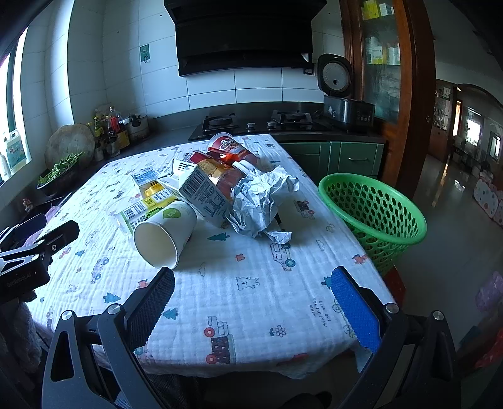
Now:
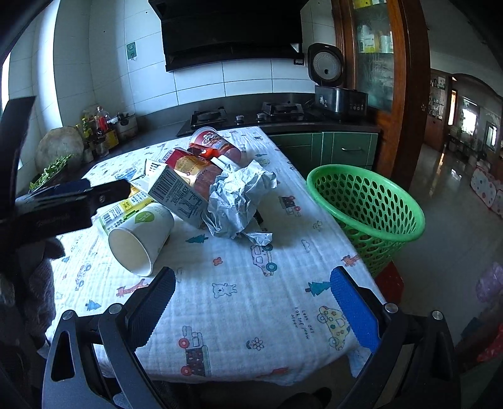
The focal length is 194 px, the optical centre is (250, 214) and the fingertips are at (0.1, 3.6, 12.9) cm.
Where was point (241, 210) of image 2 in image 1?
[265, 209]
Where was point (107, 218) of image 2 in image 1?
[130, 213]
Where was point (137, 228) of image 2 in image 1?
[166, 223]
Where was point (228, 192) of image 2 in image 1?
[253, 193]
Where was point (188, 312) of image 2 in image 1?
[213, 303]
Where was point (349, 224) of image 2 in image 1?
[358, 227]
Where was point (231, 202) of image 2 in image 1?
[256, 202]
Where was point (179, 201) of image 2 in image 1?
[205, 200]
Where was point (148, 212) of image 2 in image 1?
[175, 209]
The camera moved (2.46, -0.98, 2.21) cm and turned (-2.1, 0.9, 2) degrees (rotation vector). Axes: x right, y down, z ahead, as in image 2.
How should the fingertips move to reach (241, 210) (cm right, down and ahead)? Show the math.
Match in image 1: (265, 209)
Lens distortion: small
Without the rotation = (265, 209) rotated by (2.1, -0.9, -2) degrees = (262, 201)
Shift in x = 262 - 241 = 21 px
Pixels from centre = 262 - 250 = 12 px
Depth = (focal length · move right - pixels from centre · move ahead) / shift = (194 · 2.46 - 12 · 2.21) / 21 = (477.24 - 26.52) / 21 = 450.72 / 21 = 21.5 cm
Right of the camera = (x - centre x) · depth / focal length = (241 - 250) · 21.5 / 194 = -1.0 cm
Down from the camera = (y - centre y) · depth / focal length = (210 - 214) · 21.5 / 194 = -0.4 cm
From the fingertips = (right, down, depth) - fingertips = (-1.0, -0.4, 21.5) - (0.1, 3.6, 12.9) = (-1.1, -4.0, 8.6) cm
Between the fingers? no
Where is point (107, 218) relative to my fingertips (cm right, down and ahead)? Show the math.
Match in image 1: (130, 213)
Lens distortion: too large to triangulate
Estimated depth ≈ 23.1 cm
Right of the camera ≈ -21.3 cm
Down from the camera ≈ 0.6 cm
From the fingertips = (right, down, depth) - fingertips = (-21.3, 0.6, 23.1) - (0.1, 3.6, 12.9) = (-21.4, -3.0, 10.2) cm
Between the fingers? no
